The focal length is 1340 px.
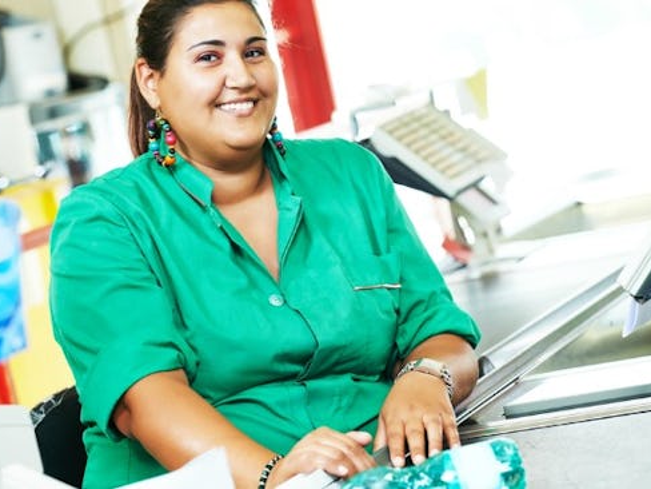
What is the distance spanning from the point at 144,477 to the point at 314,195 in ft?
1.34

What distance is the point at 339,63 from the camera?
16.6 ft

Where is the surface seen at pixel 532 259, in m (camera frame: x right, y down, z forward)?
(0.38, 0.03, 2.47)

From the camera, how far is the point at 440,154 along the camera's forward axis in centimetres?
254

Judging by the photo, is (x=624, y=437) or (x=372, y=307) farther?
(x=372, y=307)

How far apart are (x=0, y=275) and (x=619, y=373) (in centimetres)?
99

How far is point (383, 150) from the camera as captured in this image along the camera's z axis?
2.46m

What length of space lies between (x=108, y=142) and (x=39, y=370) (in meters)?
2.28

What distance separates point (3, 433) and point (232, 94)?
1.66 ft

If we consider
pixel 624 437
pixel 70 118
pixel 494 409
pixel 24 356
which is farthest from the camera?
pixel 70 118

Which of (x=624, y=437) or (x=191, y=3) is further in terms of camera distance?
(x=191, y=3)

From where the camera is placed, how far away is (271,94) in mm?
1640

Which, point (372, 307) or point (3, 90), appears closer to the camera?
point (372, 307)

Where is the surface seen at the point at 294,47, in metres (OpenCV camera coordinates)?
(-0.10, -0.64, 4.36)

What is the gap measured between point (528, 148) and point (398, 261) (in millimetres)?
1821

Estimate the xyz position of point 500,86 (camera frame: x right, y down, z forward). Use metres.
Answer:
(0.62, -0.56, 4.73)

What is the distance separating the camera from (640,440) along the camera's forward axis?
1.22 m

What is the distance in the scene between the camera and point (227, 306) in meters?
1.53

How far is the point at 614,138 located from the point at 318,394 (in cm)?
210

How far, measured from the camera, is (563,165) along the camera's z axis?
3.20 metres

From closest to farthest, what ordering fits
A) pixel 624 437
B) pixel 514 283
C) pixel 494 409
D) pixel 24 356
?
pixel 624 437 < pixel 494 409 < pixel 514 283 < pixel 24 356

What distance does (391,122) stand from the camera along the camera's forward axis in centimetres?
257

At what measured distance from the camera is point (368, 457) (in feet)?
3.92
